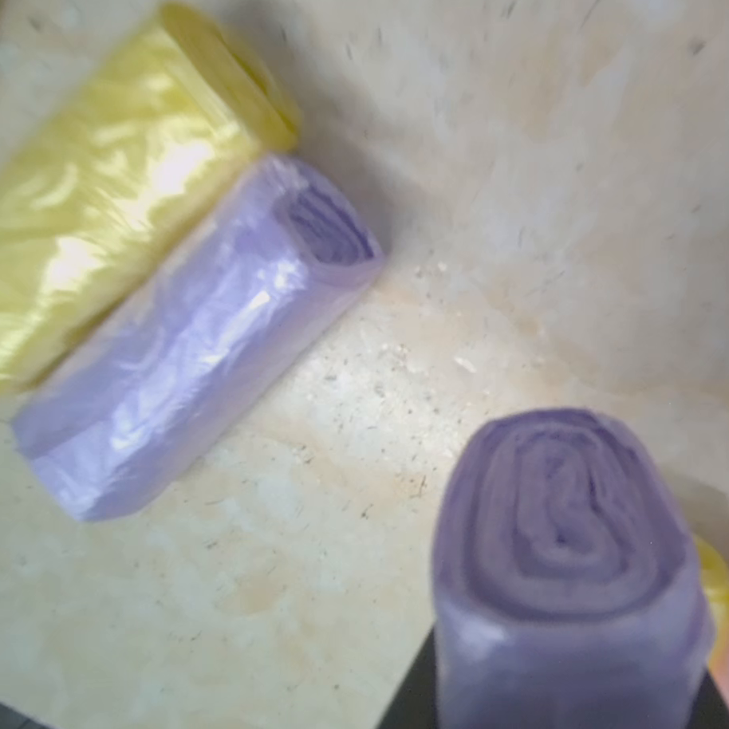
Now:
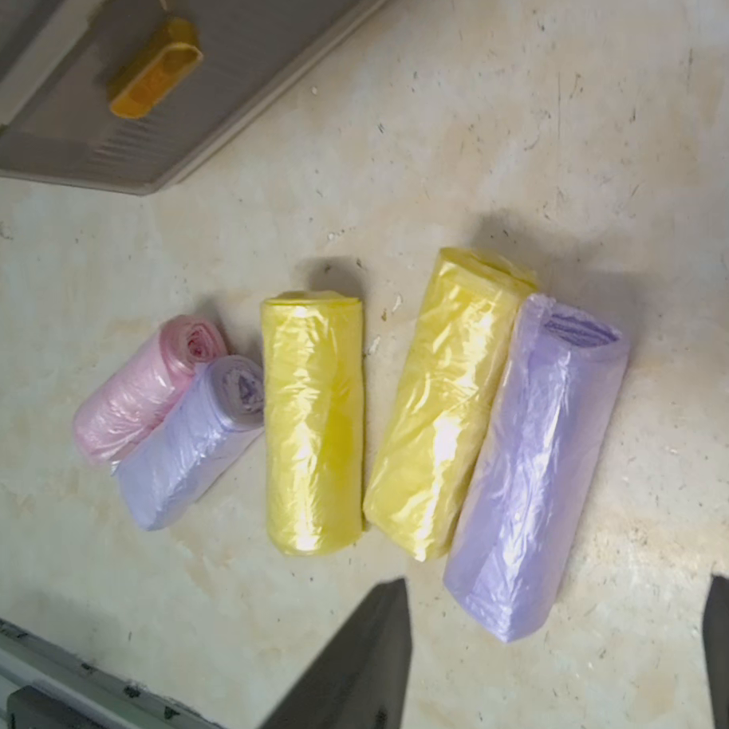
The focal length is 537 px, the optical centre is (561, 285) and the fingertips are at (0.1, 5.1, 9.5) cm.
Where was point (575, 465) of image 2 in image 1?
[252, 374]
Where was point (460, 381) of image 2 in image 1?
[125, 204]
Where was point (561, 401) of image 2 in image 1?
[263, 308]
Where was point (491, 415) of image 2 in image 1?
[160, 268]
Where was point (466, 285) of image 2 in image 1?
[183, 85]
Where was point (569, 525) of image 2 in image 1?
[220, 425]
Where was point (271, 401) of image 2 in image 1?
out of view
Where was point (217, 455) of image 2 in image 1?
out of view
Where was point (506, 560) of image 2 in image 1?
[113, 443]
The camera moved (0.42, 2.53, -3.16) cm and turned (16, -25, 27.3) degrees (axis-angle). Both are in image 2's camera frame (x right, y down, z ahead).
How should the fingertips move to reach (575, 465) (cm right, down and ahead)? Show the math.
Match in image 1: (252, 374)
Lens distortion: small
With the camera's turn undone = (252, 374) rotated by (-16, 25, -27.3) degrees = (597, 597)
Disparity in y = 597 - 465 = 132 px
Pixels from centre = 597 - 285 = 312 px
Depth = (focal length × move down - pixels from centre × move ahead) / disparity = (537 × 2.53 - 312 × (-3.16)) / 132 = (1358.61 - (-985.92)) / 132 = 2344.53 / 132 = 17.8 cm
Right of the camera ≈ 0.5 cm
Down from the camera ≈ 5.5 cm
Offset = (right, down, depth) - fingertips = (0.5, 5.5, 17.8) - (0.1, 5.1, 9.5) = (0.4, 0.4, 8.3) cm
Between the fingers? no
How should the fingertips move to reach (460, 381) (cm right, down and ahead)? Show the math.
Match in image 1: (125, 204)
Lens distortion: small, but non-square pixels can throw off triangulation
Depth ≈ 18.4 cm
Right of the camera ≈ -3.5 cm
Down from the camera ≈ 3.1 cm
Offset = (right, down, depth) - fingertips = (-3.5, 3.1, 18.4) - (0.1, 5.1, 9.5) = (-3.6, -2.0, 8.9) cm
Between the fingers? no
